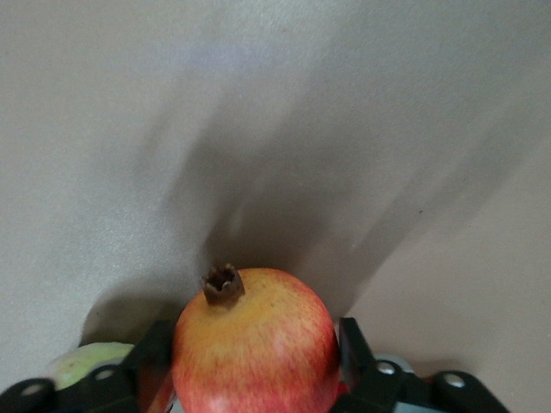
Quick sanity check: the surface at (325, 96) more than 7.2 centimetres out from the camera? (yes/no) yes
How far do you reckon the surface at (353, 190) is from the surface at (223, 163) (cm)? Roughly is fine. roughly 6 centimetres
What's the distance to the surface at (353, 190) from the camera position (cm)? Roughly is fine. roughly 16 centimetres
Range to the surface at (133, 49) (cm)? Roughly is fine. roughly 13 centimetres
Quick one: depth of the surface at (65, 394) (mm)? roughly 105 millimetres
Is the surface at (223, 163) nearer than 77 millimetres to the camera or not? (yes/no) no
